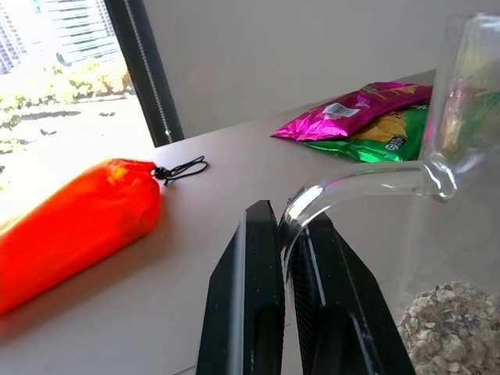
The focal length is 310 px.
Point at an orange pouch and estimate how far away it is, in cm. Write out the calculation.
Pixel: (106, 208)
Edges: (53, 194), (91, 264)
Span in pixels = √((91 − 53)² + (264 − 194)²) = 80 px
Real span ≈ 7.0 cm
Depth = focal length × real span ÷ span in pixels = 310 × 7.0 ÷ 80 = 27.1 cm
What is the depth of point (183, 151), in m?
0.473
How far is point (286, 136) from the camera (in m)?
0.431
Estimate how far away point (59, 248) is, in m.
0.246
